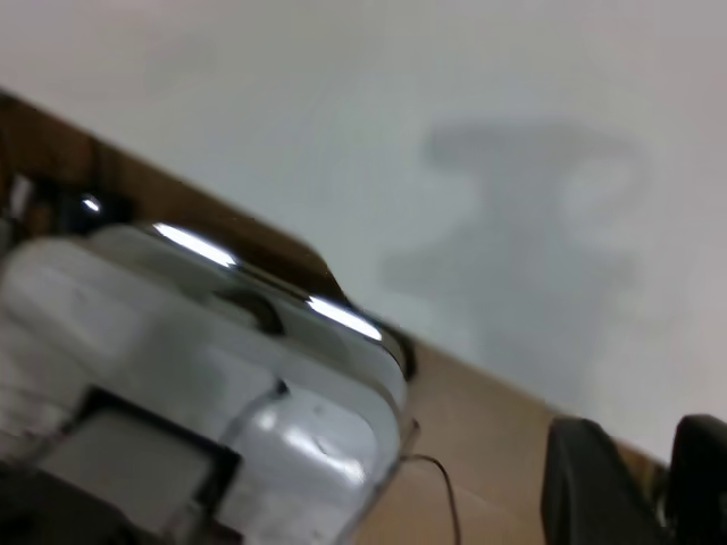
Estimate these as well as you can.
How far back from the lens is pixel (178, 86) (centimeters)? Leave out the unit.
48

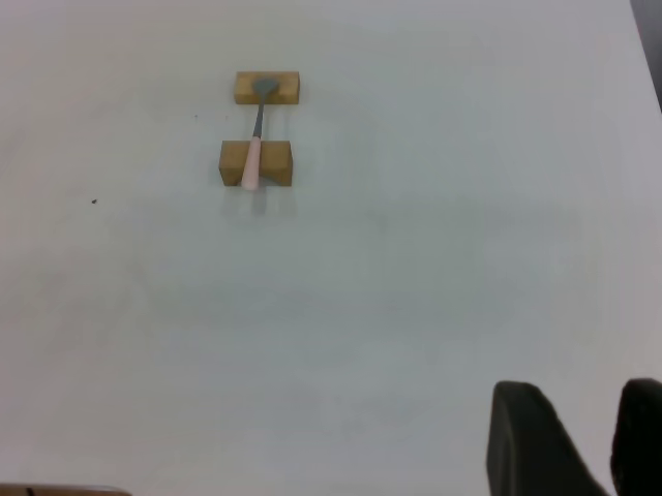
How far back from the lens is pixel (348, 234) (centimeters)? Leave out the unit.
54

